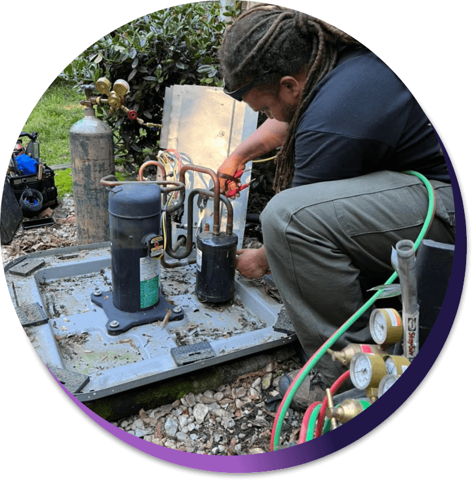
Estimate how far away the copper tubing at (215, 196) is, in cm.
221.3
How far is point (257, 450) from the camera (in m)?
1.744
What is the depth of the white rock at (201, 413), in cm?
186.4
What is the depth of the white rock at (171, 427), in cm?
180.4
